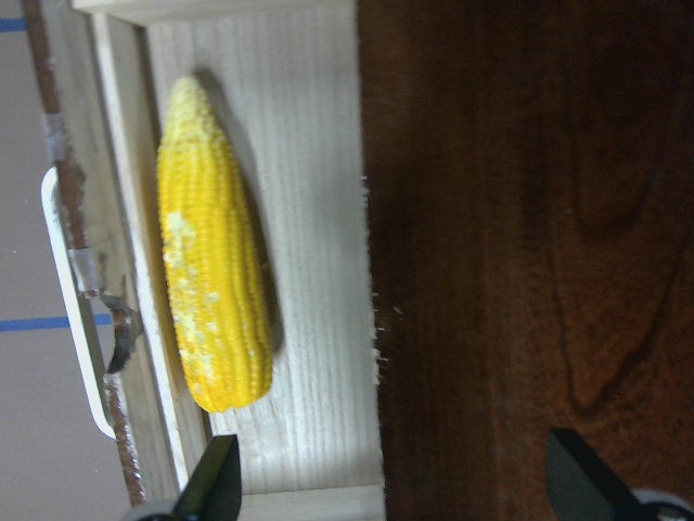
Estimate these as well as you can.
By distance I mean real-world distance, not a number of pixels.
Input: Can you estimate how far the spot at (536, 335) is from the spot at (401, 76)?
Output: 12.9 cm
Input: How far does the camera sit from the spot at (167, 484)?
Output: 29.4 cm
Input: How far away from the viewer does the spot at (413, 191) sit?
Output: 21.1 cm
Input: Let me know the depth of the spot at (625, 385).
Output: 23.8 cm
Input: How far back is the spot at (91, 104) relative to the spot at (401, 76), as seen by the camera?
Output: 4.1 cm
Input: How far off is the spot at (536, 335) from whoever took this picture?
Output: 23.0 cm
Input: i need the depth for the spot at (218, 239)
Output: 26.0 cm
